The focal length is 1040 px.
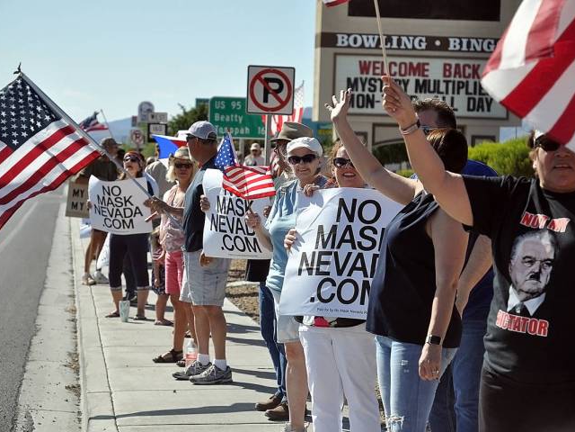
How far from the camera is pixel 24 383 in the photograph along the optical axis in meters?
9.18

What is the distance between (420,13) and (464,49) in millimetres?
1178

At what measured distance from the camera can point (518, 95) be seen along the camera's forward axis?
3.43 metres

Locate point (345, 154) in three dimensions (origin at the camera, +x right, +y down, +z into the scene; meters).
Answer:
(0.34, -0.36, 6.10)

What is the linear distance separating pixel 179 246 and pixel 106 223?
2471 millimetres

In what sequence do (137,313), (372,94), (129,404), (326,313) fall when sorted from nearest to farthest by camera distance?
(326,313)
(129,404)
(137,313)
(372,94)

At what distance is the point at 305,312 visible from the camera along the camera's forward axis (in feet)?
19.6

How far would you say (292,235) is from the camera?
628cm

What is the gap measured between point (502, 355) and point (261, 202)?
4.70m

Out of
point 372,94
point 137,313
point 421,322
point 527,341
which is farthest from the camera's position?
point 372,94

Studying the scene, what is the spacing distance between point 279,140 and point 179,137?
5.25 meters

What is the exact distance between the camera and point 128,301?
40.4 ft

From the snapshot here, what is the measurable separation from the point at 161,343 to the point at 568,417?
297 inches

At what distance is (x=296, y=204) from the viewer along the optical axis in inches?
266

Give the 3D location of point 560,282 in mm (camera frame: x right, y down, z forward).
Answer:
(962, 233, 3675)

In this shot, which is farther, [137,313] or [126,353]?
[137,313]

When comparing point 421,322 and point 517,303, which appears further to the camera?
point 421,322

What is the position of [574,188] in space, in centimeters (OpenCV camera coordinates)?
(105, -10, 382)

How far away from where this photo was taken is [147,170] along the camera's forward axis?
15.2 metres

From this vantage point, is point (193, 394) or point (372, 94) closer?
point (193, 394)

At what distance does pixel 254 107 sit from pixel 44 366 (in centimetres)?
429

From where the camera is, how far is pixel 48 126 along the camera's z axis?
8623 millimetres

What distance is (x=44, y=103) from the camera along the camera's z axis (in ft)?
28.3
